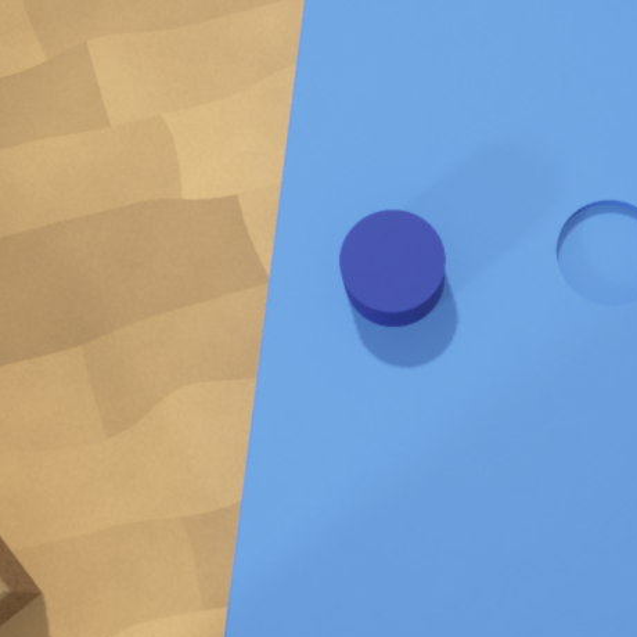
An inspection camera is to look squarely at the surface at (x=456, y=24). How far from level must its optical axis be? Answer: 90 deg
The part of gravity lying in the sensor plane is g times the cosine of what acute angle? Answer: 76 deg
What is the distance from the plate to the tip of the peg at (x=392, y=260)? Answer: 14 mm
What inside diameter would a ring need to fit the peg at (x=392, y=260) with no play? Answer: 21 mm
